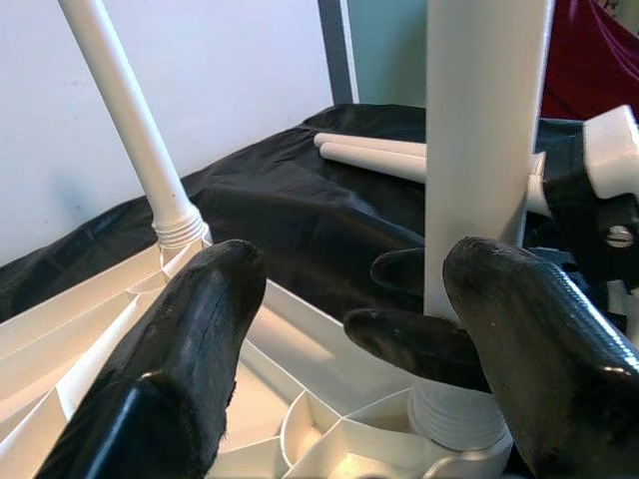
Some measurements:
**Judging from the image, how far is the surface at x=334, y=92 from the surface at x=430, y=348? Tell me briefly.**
Looks like 0.869 m.

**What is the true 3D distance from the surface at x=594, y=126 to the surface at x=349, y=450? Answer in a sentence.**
I'd say 0.187 m.

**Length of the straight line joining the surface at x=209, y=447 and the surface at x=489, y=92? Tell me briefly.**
Just about 0.106 m.

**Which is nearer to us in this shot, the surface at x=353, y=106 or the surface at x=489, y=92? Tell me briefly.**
The surface at x=489, y=92.

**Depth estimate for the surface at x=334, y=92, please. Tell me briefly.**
Somewhere near 0.930 m.

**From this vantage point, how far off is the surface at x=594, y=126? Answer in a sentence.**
It's 0.125 m away.

